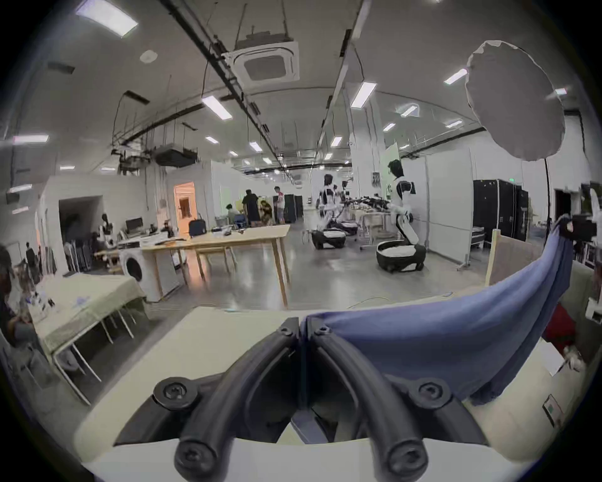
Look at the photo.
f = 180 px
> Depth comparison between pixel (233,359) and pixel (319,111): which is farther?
Pixel (319,111)
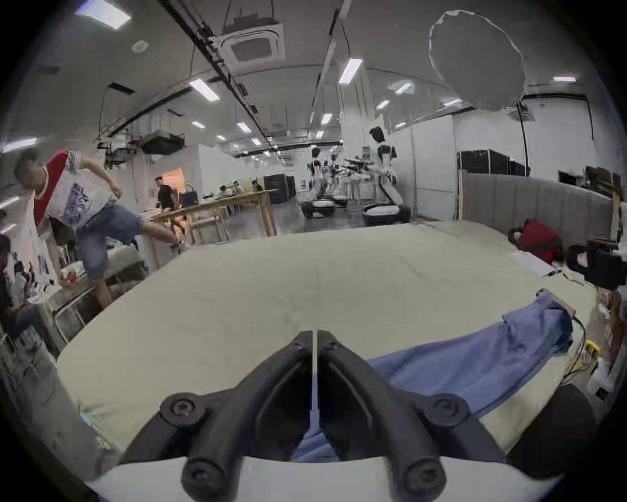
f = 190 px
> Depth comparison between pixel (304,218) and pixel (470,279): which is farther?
Pixel (304,218)
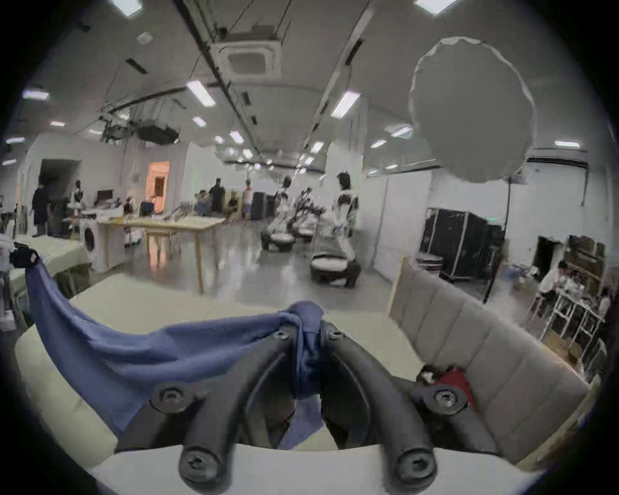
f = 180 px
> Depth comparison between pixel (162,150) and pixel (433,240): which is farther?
Pixel (162,150)
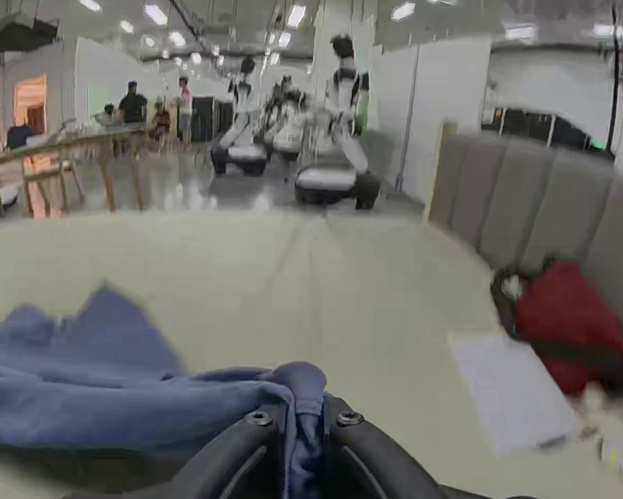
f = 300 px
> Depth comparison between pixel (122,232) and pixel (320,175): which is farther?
Pixel (320,175)
